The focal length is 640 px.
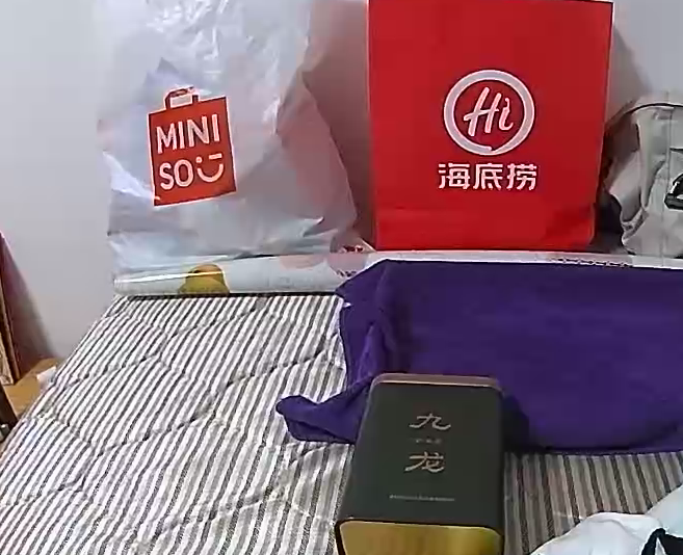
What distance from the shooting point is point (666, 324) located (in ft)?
1.654

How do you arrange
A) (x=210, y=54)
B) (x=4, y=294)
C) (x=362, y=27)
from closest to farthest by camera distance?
(x=210, y=54) < (x=362, y=27) < (x=4, y=294)

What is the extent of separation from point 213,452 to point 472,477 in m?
0.203

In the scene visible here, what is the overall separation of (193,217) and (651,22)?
52.4 cm

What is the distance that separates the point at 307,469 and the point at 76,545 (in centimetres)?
16.2

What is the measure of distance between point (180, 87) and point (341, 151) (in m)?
0.194

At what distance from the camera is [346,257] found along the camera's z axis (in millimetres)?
598

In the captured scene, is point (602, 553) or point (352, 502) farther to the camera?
point (352, 502)

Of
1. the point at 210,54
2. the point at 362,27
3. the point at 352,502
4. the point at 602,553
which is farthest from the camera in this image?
the point at 362,27

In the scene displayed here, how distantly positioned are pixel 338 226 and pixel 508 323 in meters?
0.210

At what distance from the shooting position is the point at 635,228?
0.615m

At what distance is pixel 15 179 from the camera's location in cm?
79.6

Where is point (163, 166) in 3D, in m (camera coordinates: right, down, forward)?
(-0.172, -0.107, 0.589)

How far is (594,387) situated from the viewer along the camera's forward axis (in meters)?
0.435

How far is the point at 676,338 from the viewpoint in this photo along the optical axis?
0.482 m

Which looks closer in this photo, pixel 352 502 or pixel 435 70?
pixel 352 502

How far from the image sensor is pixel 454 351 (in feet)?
1.621

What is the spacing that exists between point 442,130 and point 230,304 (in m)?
0.258

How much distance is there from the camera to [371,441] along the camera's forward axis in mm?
325

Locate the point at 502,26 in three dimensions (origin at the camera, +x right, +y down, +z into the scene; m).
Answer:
(0.134, -0.236, 0.547)

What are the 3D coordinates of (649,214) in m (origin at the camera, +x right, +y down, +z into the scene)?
(0.306, -0.072, 0.593)

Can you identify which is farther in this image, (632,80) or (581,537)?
(632,80)

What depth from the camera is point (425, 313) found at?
544 millimetres
